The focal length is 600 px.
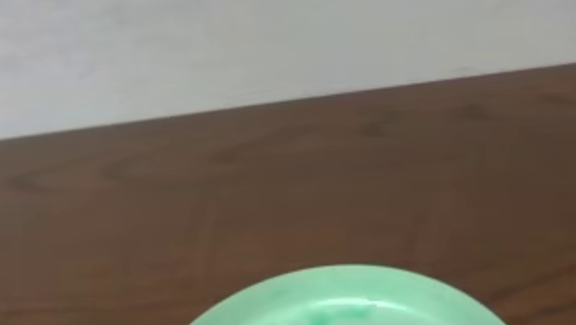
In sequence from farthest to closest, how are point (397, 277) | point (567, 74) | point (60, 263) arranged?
point (567, 74) > point (60, 263) > point (397, 277)

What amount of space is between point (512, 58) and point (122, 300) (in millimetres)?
432

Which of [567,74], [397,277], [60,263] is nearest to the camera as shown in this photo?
[397,277]

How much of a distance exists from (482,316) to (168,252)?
23.2 cm

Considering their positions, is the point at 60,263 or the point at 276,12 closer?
the point at 60,263

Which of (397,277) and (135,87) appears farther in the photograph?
(135,87)

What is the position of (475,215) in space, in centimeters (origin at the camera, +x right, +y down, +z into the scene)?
(12.9, 3.6, 40.2)

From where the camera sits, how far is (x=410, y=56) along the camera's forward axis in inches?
23.44

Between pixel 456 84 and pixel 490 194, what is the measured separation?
0.206 meters

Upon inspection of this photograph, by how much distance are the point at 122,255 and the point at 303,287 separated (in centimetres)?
17.0

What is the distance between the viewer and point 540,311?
1.034ft

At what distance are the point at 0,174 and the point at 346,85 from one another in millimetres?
347

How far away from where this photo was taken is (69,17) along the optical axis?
59.9 centimetres

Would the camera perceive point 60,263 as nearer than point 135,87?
Yes

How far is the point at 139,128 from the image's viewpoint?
0.635 metres

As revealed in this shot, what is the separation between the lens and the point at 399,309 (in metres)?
0.312

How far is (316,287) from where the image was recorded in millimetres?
326

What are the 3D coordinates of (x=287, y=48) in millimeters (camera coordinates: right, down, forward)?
(1, -112, 600)

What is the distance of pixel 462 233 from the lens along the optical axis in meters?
0.386

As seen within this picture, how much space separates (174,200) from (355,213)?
0.502 feet

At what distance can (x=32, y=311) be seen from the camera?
402mm

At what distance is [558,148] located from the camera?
456 millimetres

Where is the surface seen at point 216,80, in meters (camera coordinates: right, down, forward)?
(-0.070, -0.083, 0.622)
